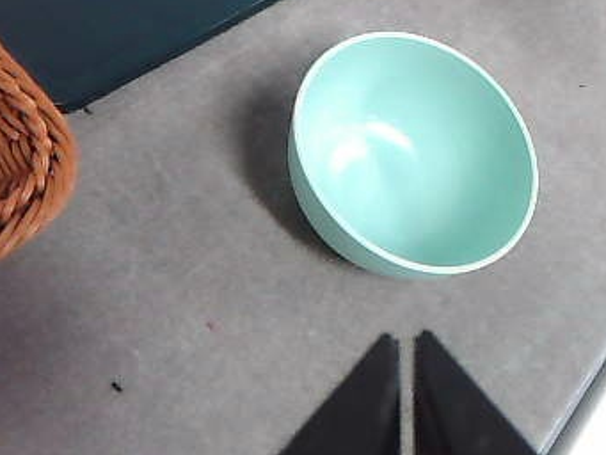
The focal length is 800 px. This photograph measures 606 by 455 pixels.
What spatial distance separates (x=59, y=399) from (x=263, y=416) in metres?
0.079

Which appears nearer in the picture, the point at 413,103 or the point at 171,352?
the point at 171,352

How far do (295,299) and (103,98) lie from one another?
0.126 m

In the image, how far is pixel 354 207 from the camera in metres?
0.398

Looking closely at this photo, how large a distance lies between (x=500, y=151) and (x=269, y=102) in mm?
118

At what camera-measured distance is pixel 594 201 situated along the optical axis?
1.479ft

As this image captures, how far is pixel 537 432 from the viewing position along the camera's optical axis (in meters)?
0.383

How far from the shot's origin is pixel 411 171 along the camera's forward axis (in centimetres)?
41.6

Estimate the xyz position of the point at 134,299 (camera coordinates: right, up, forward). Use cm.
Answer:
(-6.9, -2.9, 34.9)

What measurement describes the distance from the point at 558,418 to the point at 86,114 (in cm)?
26.4

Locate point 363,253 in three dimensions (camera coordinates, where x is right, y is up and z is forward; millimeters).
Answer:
(26, -11, 346)

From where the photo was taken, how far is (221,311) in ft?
1.174

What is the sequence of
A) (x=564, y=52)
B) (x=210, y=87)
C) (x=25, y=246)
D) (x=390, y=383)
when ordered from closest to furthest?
1. (x=390, y=383)
2. (x=25, y=246)
3. (x=210, y=87)
4. (x=564, y=52)

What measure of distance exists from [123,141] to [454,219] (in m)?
0.160

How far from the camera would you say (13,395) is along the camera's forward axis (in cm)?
32.2

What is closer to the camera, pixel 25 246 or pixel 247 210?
pixel 25 246

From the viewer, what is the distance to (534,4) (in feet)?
1.629

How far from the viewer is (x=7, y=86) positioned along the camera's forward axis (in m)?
0.297

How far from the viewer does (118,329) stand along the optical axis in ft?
1.123

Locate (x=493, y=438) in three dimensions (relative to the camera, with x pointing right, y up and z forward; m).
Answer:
(0.021, -0.023, 0.089)

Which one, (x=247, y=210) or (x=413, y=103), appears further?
(x=413, y=103)

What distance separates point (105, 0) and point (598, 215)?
11.26 inches

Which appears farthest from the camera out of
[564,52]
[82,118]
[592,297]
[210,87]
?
[564,52]
